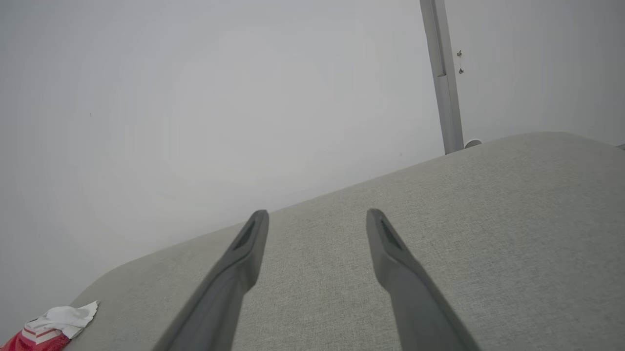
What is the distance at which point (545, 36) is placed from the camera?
0.477 m

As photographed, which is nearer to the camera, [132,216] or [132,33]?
[132,33]

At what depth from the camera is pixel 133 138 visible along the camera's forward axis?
0.582 m

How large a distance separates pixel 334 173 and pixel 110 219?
0.668 meters

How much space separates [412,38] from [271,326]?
551mm

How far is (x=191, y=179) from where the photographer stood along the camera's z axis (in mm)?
626

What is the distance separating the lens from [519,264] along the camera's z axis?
0.205 metres

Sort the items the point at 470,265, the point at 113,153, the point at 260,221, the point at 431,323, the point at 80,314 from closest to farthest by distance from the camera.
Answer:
the point at 431,323 → the point at 260,221 → the point at 470,265 → the point at 80,314 → the point at 113,153

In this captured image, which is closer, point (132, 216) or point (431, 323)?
point (431, 323)

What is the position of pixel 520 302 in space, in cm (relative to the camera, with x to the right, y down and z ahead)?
(16.4, 10.1, 18.2)

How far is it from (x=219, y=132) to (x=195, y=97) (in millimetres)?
91

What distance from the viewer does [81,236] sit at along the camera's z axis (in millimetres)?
722

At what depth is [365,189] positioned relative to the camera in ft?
1.339

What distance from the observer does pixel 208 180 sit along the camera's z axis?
0.626 metres

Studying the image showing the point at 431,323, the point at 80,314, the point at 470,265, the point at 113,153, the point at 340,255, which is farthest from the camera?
the point at 113,153

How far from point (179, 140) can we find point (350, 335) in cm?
55.9

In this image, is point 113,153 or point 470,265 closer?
point 470,265

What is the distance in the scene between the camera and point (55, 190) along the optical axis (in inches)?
25.78

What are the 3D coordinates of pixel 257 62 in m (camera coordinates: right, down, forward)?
(-0.114, -0.234, 0.502)

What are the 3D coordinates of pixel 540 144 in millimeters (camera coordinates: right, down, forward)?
(339, -44, 346)

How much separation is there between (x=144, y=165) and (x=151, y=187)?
0.067 m

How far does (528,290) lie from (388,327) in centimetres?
11.6

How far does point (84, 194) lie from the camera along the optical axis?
25.84 inches
